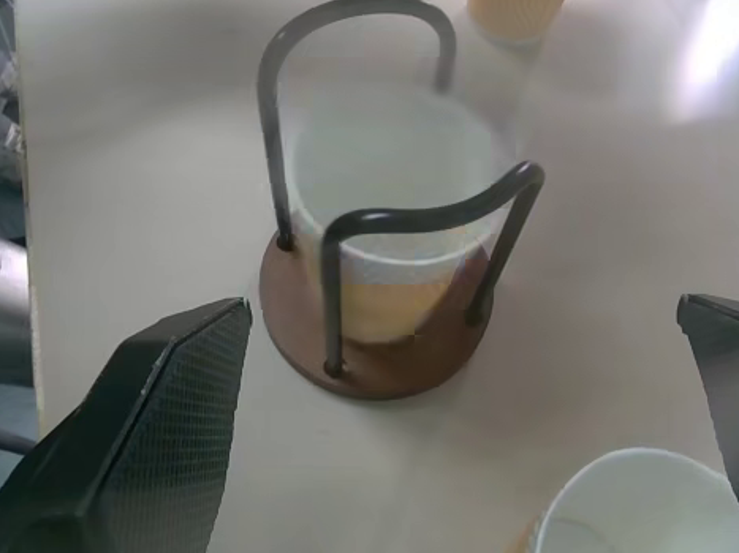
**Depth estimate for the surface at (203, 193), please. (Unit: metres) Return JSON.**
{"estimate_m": 0.305}

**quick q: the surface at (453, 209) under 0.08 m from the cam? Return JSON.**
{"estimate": false}

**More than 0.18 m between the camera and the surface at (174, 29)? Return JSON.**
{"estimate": true}

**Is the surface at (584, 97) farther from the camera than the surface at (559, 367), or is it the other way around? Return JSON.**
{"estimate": "surface at (584, 97)"}

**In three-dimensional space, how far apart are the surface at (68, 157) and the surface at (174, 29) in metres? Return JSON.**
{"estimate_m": 0.099}

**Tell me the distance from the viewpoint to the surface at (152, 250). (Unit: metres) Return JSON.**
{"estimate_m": 0.289}

